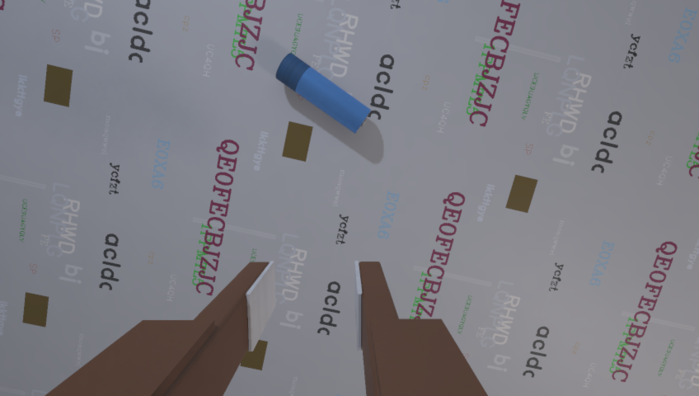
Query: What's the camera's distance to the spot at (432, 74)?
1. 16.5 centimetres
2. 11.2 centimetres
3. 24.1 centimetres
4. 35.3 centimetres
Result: 3
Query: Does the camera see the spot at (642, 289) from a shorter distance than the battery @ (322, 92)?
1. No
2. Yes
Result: 1
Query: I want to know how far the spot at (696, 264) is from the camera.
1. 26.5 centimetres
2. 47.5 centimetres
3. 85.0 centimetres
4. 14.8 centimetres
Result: 1
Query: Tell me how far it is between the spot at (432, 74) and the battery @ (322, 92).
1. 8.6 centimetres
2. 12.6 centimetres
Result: 1
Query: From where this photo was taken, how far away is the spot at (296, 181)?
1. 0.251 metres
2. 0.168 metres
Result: 1
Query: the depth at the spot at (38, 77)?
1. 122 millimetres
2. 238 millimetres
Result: 2
